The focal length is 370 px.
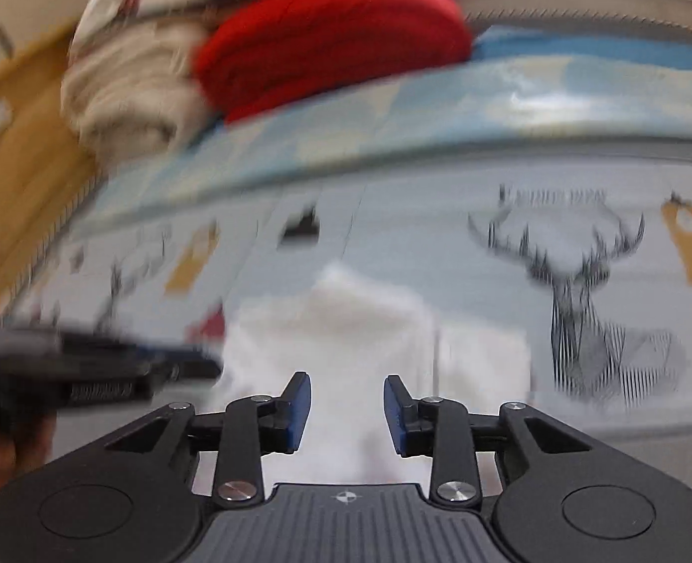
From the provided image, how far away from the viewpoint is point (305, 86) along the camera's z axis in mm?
710

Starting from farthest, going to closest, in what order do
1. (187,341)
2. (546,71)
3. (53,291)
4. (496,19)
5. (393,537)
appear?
(496,19)
(53,291)
(546,71)
(187,341)
(393,537)

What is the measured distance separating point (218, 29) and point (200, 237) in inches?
19.79

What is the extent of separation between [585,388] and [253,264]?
1.231ft

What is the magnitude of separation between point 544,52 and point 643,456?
743mm

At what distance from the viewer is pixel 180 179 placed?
2.285 feet

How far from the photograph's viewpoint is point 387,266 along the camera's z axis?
36.8cm

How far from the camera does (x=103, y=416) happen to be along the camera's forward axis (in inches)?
14.29

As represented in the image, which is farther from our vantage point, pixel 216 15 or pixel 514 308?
pixel 216 15

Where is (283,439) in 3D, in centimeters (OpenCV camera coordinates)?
(-1.7, 4.2, 9.3)

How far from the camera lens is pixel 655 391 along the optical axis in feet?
0.642

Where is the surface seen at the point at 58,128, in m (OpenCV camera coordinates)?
(-0.987, -0.536, 0.917)

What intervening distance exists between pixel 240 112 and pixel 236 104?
0.078ft

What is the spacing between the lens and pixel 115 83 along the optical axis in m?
0.781

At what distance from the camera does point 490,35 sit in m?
0.656

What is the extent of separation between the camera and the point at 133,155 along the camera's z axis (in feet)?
3.064

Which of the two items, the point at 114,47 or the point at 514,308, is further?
the point at 114,47

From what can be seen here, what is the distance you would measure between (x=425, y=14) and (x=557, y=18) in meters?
0.576

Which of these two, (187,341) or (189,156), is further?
(189,156)

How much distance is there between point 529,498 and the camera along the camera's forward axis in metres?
0.050

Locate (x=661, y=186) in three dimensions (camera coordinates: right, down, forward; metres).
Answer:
(0.361, -0.114, 0.303)

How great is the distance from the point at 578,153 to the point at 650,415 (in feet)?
1.074

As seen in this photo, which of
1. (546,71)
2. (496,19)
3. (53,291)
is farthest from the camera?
(496,19)
